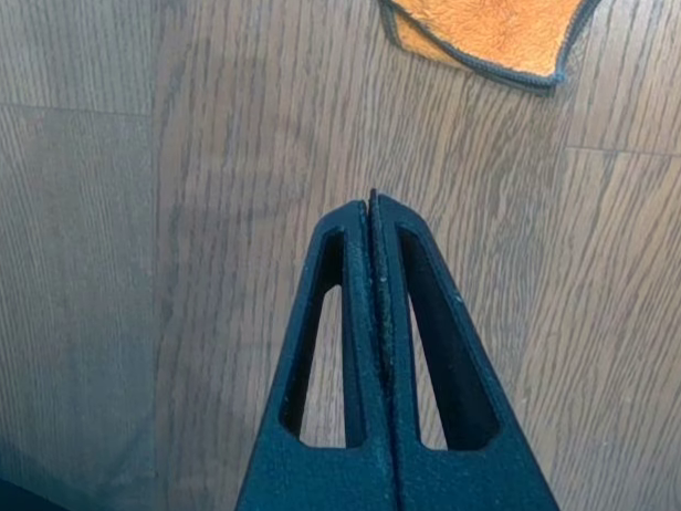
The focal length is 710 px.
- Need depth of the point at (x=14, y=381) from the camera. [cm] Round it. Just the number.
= 51
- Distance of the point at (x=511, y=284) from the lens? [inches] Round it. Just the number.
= 19
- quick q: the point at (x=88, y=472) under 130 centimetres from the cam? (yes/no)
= yes
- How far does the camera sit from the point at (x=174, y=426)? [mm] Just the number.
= 517
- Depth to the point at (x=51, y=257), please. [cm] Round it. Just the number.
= 47
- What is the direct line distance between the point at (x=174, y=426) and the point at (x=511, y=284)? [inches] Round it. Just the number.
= 10
